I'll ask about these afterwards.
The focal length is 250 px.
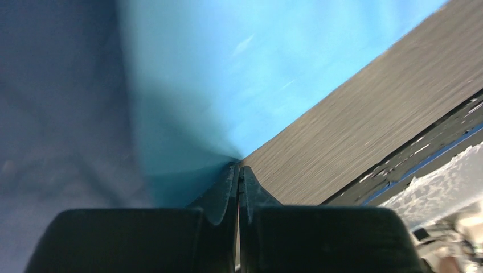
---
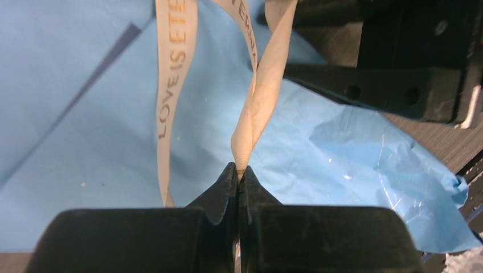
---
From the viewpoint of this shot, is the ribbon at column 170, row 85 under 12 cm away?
no
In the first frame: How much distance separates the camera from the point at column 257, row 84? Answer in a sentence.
The point at column 257, row 84 lies at roughly 10.8 cm from the camera.
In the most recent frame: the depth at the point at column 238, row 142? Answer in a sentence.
The point at column 238, row 142 is at a depth of 13.0 cm.
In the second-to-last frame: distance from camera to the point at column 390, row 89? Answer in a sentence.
In camera coordinates, the point at column 390, row 89 has a depth of 14.3 cm.
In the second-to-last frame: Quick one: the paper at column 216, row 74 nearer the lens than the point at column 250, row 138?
yes
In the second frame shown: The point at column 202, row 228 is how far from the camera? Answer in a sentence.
The camera sees the point at column 202, row 228 at a depth of 3.9 cm.
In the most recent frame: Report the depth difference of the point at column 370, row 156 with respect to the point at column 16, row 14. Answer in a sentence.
The distance from the camera to the point at column 370, row 156 minus the distance to the point at column 16, row 14 comes out to 10.5 cm.
